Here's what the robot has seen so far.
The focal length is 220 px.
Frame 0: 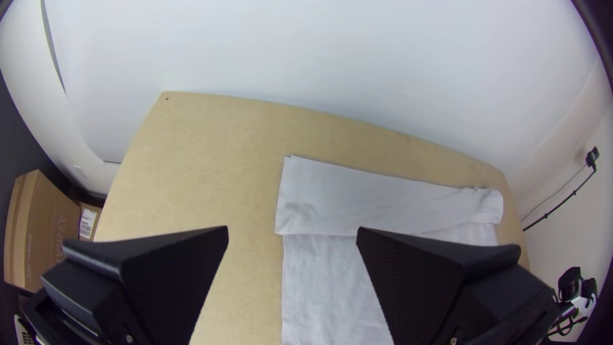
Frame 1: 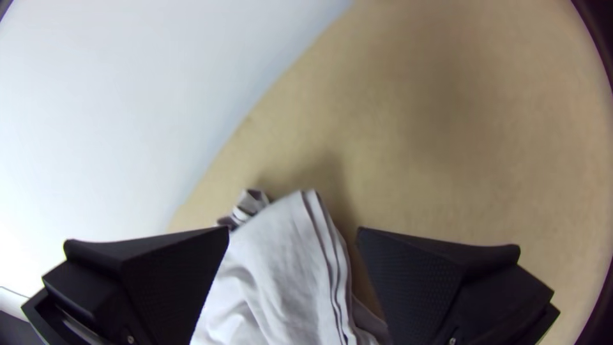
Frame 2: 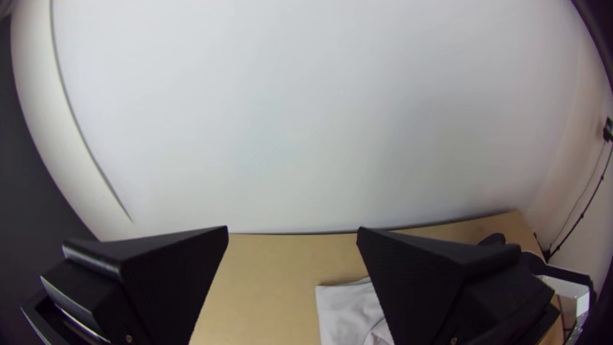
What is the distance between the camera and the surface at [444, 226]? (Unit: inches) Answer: It's about 23.0 inches away.
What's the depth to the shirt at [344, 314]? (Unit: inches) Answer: The shirt at [344, 314] sits about 17.3 inches away.
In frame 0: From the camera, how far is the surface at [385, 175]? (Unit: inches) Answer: Around 16.6 inches.
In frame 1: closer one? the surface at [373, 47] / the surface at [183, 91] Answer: the surface at [373, 47]
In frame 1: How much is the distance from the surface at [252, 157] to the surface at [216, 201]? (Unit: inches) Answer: 3.7 inches or so.
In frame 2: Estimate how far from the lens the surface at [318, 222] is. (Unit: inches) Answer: Estimated at 24.5 inches.
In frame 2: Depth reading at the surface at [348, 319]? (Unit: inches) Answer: Roughly 16.8 inches.
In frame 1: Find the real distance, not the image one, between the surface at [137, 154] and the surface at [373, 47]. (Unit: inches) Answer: Around 14.8 inches.
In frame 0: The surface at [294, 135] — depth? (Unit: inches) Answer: I'd say 16.6 inches.
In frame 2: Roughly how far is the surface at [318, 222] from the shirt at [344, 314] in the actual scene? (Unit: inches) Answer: Around 10.7 inches, point to point.
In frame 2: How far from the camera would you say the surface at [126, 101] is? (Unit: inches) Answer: It's roughly 15.2 inches from the lens.
